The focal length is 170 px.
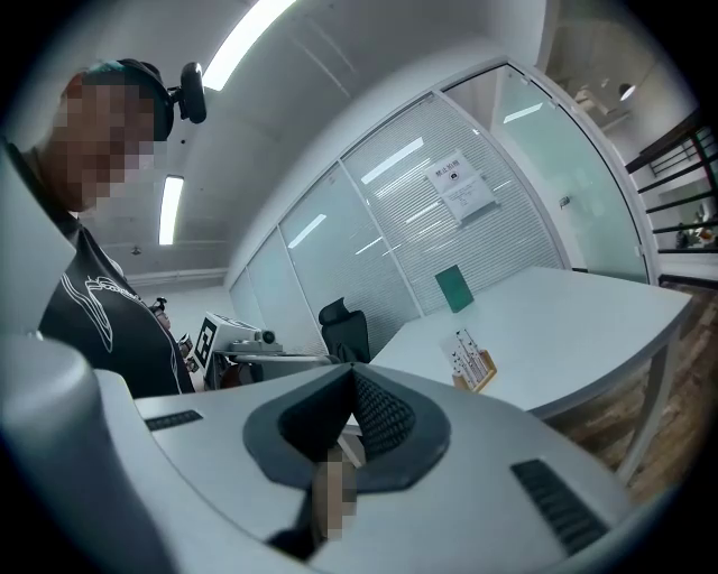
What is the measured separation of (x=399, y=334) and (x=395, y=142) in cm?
156.0

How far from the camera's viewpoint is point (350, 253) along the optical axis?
60.93 inches

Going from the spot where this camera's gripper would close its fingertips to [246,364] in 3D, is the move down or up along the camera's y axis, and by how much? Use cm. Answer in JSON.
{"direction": "down", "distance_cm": 3.3}

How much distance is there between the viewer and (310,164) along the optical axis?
5.555 ft

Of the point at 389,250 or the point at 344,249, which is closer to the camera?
the point at 389,250

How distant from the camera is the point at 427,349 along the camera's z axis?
0.675m

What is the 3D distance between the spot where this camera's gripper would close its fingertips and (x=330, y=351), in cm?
148.7

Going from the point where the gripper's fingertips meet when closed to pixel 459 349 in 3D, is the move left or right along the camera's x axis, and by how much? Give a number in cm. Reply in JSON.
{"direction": "right", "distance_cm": 24.1}

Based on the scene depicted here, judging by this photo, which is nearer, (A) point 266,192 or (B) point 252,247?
(A) point 266,192

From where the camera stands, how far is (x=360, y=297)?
1.546 metres

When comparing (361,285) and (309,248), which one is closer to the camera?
(361,285)

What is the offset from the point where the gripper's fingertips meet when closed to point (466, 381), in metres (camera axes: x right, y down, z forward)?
(0.243, 0.161, 0.192)

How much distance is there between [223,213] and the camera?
264.0 cm

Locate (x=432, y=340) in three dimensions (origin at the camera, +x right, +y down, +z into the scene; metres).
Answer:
(0.354, 0.269, 0.734)

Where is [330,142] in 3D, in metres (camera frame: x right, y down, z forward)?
(-0.289, -1.530, 1.528)

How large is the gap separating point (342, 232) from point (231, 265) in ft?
9.065

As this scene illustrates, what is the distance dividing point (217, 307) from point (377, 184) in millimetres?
3802

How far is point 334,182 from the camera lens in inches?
60.85

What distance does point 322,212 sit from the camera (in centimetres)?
166.3

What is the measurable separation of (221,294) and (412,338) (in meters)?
3.997

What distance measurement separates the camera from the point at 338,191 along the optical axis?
1537mm

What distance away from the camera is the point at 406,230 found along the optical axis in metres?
1.264

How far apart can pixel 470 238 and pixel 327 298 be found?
1407mm

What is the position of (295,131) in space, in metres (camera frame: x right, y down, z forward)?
(-0.814, -2.013, 1.731)

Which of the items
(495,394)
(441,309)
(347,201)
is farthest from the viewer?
(347,201)

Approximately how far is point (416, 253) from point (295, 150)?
6.547 feet

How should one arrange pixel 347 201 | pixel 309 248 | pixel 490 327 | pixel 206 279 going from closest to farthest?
pixel 490 327 < pixel 347 201 < pixel 309 248 < pixel 206 279
